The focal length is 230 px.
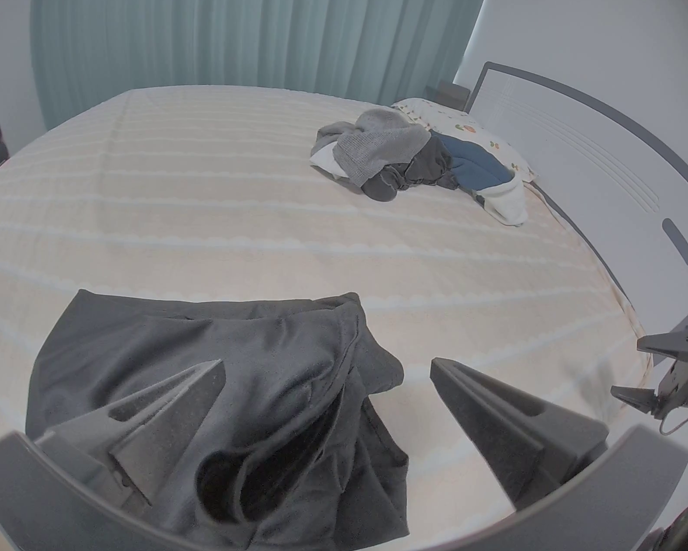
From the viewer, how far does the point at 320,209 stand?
0.307 meters

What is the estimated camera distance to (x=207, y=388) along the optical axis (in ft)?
0.253

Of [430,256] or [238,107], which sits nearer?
[430,256]

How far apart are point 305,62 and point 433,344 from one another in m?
1.555

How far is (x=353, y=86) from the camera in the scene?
1.139m

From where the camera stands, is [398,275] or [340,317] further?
[398,275]

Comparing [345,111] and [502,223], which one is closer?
[502,223]

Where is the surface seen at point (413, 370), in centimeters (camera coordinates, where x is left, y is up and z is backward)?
(-6.5, -8.8, -20.0)

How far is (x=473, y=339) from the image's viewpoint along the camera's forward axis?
23.6cm

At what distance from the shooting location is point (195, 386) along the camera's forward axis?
0.069m

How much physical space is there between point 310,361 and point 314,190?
0.262 m

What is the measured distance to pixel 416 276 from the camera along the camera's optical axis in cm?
27.2

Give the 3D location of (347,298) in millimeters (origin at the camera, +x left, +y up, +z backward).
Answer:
(-3, -22, -216)

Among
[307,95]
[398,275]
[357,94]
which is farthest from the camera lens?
[357,94]

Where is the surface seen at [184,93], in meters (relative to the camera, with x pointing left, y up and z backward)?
(0.668, 0.761, -0.628)

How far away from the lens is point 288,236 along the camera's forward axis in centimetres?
26.2

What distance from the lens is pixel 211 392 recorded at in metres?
0.079

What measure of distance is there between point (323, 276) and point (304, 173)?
0.218 meters

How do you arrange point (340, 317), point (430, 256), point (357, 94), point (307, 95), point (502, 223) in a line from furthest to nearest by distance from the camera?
point (357, 94) → point (307, 95) → point (502, 223) → point (430, 256) → point (340, 317)

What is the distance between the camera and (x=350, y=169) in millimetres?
324

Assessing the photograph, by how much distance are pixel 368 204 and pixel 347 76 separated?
1.328 meters

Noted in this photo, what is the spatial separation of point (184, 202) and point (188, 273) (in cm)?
12.7

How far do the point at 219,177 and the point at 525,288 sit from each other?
528 millimetres
